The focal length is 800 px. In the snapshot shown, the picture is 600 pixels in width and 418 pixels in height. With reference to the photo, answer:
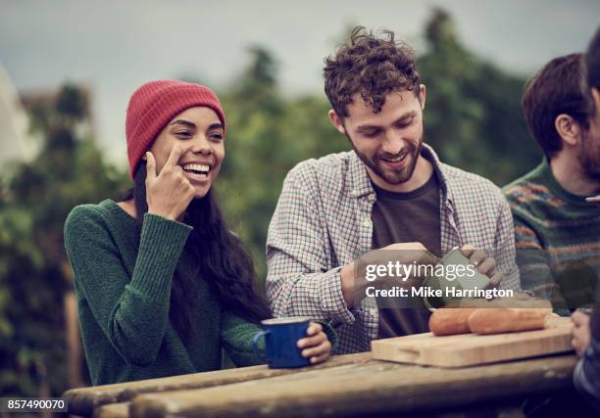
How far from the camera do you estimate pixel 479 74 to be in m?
9.04

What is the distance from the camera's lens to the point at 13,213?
17.7 feet

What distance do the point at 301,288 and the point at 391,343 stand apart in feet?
2.11

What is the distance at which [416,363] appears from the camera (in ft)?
7.35

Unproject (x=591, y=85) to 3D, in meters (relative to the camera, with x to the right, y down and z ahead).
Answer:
(0.81, -0.34, 2.20)

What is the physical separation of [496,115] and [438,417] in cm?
769

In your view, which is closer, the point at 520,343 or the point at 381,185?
the point at 520,343

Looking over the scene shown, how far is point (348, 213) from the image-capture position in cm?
328

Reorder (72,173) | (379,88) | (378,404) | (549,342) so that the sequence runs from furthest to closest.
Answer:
(72,173) > (379,88) > (549,342) > (378,404)

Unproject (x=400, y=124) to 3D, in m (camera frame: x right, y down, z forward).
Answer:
(0.40, -0.33, 3.15)

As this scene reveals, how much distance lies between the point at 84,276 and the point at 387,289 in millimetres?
1080

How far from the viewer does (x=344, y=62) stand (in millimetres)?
3299

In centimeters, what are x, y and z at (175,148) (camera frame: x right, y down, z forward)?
(-42, -21, 271)

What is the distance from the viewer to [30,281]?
5492mm

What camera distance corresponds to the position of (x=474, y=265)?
2.57 m

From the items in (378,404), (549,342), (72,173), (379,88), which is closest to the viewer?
(378,404)

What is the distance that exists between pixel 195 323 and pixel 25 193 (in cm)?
334

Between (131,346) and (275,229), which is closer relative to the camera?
(131,346)

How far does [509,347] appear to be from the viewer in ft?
7.07

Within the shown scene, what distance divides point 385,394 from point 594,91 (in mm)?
1036

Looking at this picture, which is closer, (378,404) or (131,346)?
(378,404)

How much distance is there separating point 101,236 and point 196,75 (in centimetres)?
993

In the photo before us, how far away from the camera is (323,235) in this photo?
3.23m
